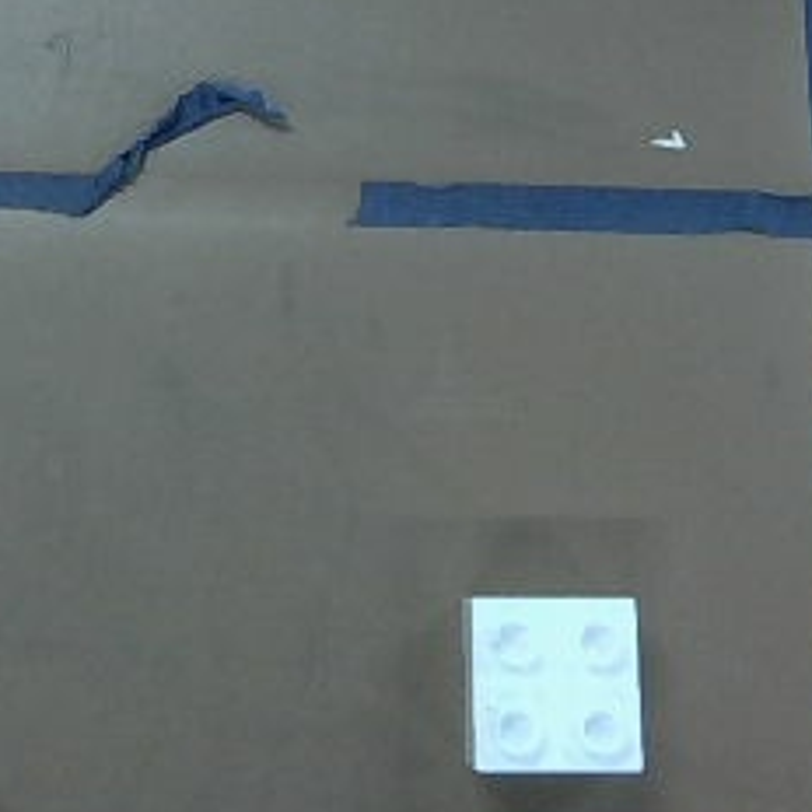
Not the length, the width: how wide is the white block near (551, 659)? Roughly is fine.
That'd be about 3 cm.
